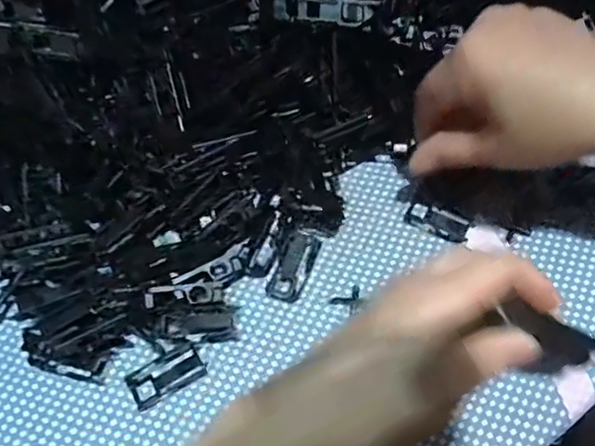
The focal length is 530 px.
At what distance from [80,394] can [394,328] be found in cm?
19.4

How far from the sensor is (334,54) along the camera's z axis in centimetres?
30.9

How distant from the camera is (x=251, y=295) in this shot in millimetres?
308

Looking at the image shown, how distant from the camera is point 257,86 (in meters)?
0.32

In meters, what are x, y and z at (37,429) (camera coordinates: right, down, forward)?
(-0.130, 0.108, 0.303)

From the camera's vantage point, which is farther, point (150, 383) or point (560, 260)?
point (150, 383)

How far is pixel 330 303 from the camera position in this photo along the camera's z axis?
0.29 metres

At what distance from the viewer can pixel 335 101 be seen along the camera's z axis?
31.7cm

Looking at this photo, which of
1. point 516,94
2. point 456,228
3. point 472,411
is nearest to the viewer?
point 516,94

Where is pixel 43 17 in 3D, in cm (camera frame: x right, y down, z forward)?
(-13.3, -11.2, 33.7)

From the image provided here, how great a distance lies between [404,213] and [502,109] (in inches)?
4.14

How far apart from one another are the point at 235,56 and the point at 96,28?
0.244 feet

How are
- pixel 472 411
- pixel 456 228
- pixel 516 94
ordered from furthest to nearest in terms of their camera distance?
pixel 456 228
pixel 472 411
pixel 516 94

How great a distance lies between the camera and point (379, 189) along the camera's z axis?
12.67 inches

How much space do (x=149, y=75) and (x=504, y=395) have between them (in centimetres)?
25.9

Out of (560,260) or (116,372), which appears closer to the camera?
(560,260)

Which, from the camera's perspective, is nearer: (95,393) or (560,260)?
(560,260)

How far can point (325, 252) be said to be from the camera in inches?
12.18

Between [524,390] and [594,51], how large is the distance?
0.552 ft

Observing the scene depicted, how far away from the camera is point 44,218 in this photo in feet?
1.11

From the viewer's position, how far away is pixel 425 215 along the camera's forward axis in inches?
12.06

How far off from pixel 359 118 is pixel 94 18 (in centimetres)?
15.2

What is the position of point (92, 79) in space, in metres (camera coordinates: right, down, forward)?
(-0.106, -0.077, 0.326)
